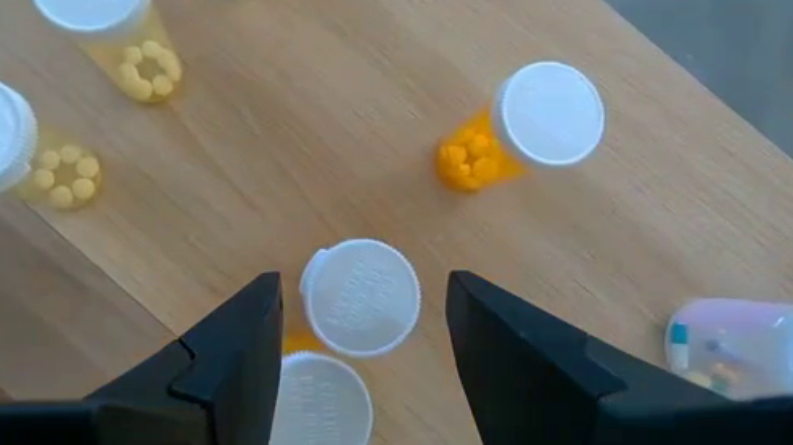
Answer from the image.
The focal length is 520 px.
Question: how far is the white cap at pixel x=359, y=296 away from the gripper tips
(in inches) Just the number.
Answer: 0.3

